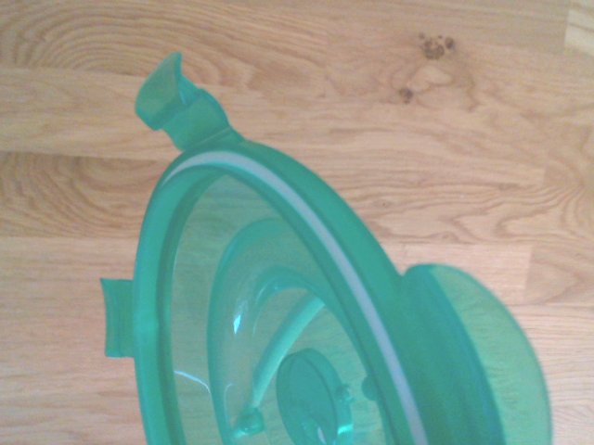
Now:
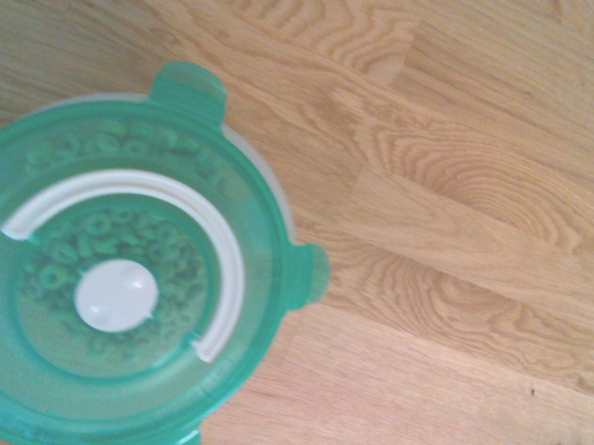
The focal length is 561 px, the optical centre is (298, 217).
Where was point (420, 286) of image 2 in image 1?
[56, 180]
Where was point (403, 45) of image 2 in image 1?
out of view
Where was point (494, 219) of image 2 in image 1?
[121, 74]
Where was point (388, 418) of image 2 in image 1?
[81, 334]
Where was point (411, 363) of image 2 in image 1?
[85, 268]
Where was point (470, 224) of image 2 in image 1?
[91, 90]
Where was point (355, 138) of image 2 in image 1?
out of view
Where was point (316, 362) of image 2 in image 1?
out of view
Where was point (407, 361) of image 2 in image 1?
[78, 267]
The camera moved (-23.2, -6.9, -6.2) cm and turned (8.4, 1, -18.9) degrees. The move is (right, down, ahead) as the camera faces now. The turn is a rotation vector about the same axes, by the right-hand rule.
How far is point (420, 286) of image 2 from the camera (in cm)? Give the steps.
Same point in image 1: (56, 180)
Lens distortion: small
With the camera's turn undone = (56, 180) rotated by (-8.4, -1, 18.9) degrees = (58, 183)
Shift in x = 58 - 420 = -362 px
Pixels from centre = 58 - 298 = -240 px
Depth = (focal length * move right - pixels from centre * move ahead) / shift = (561 * (-23.2) - (-240) * (-6.2)) / (-362) = (-13015.2 - 1488) / (-362) = -14503.2 / (-362) = 40.1 cm
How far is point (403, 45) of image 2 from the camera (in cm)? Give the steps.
Same point in image 1: out of view, so can't triangulate
Depth by eye: about 38.2 cm
